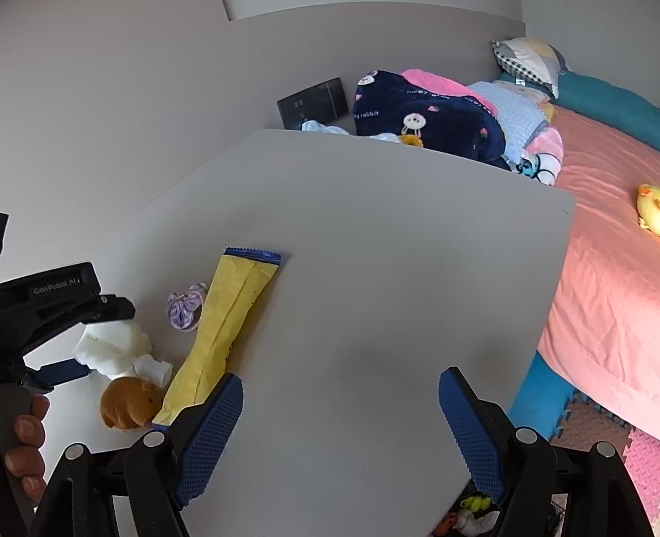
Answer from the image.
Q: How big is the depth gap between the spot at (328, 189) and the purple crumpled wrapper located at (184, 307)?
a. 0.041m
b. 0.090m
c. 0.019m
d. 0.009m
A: b. 0.090m
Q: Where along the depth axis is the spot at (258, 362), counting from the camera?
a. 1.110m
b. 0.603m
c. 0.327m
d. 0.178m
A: d. 0.178m
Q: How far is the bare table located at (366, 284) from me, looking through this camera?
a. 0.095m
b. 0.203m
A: b. 0.203m
